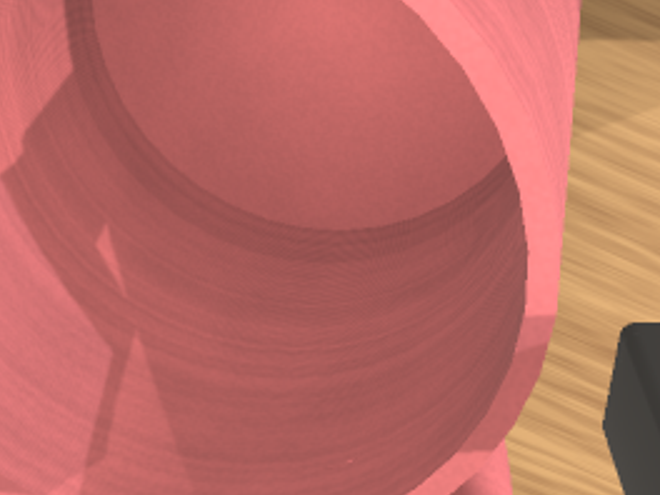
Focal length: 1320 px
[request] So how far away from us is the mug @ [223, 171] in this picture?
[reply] About 21.9 cm
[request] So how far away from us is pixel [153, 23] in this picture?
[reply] About 21.0 cm
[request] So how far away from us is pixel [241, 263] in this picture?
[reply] About 20.7 cm
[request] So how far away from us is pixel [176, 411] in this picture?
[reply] About 17.2 cm
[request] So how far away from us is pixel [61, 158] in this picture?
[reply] About 19.4 cm
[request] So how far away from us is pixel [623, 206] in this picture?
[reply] About 21.3 cm
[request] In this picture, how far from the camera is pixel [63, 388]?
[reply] About 16.7 cm
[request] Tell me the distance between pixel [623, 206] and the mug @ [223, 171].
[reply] About 6.5 cm
